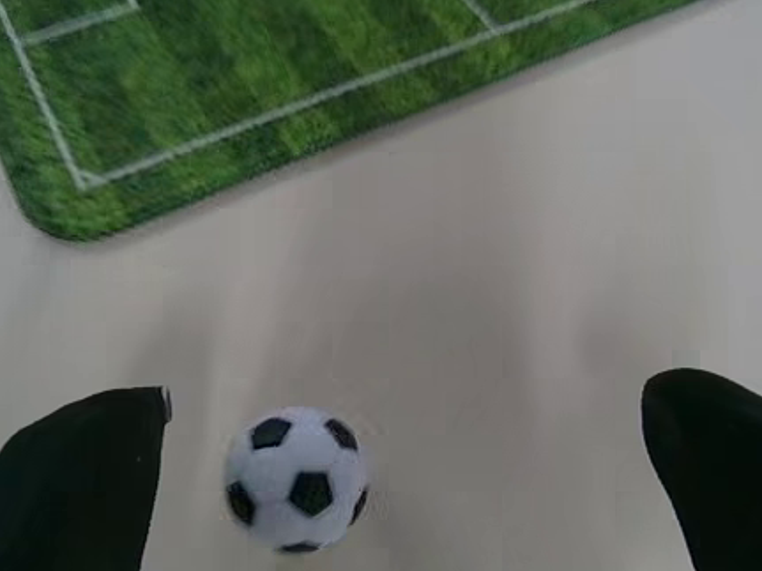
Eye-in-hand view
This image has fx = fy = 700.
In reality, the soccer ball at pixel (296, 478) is 0.02 m wide.
